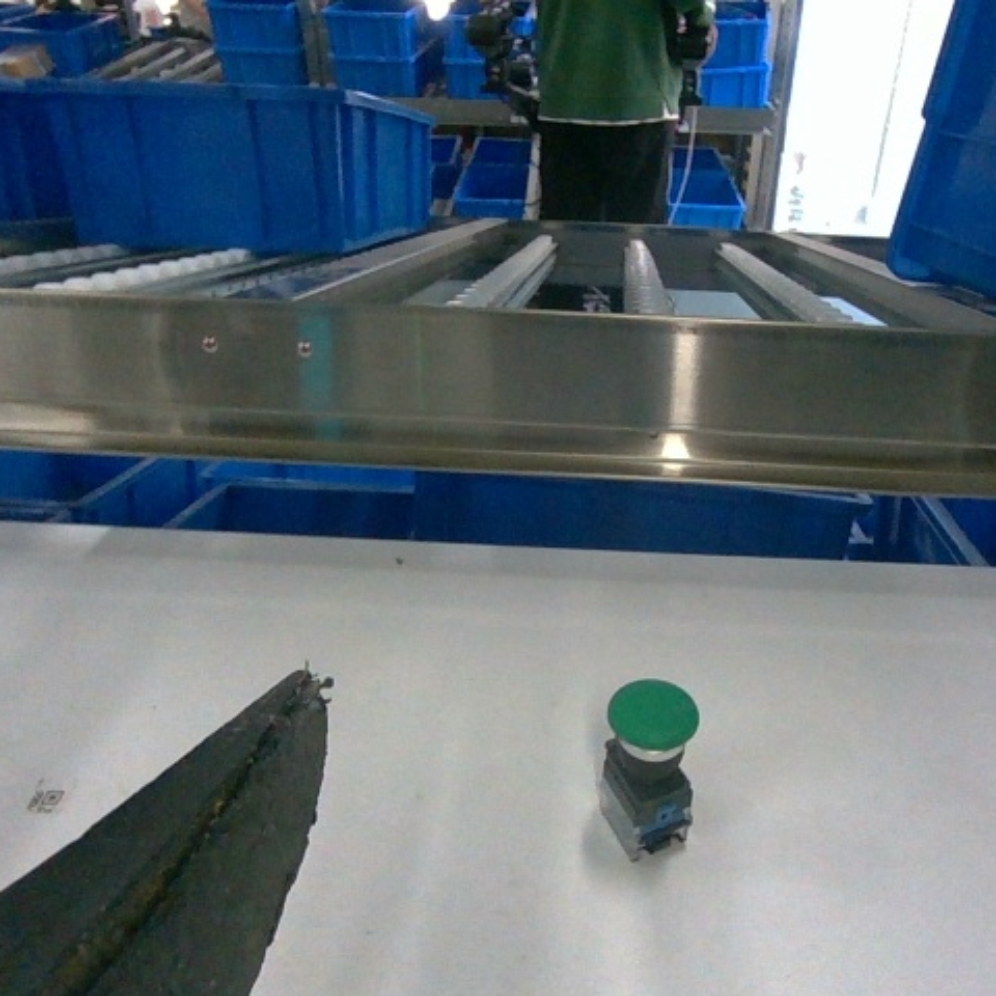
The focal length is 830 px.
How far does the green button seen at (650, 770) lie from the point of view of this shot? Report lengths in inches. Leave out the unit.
13.7
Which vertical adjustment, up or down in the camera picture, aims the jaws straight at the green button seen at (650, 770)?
down
